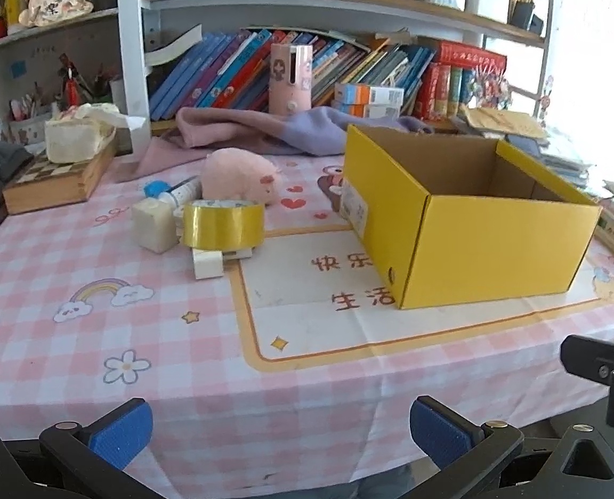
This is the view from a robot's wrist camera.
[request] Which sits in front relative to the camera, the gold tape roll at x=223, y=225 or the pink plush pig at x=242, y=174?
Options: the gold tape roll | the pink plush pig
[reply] the gold tape roll
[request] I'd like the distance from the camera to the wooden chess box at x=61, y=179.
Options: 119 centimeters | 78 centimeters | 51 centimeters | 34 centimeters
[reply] 51 centimeters
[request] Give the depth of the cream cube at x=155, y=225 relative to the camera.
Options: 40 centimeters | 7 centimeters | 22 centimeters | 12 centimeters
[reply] 40 centimeters
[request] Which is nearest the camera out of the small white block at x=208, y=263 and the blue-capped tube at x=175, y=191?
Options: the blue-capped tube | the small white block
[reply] the small white block
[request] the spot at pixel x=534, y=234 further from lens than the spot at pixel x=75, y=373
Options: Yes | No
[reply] Yes
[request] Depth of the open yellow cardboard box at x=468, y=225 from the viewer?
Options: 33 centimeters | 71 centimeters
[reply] 33 centimeters
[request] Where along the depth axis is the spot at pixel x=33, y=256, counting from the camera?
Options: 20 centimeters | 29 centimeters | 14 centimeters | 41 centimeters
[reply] 41 centimeters
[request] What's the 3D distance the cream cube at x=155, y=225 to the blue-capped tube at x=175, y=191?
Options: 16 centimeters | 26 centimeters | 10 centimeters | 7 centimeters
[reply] 10 centimeters
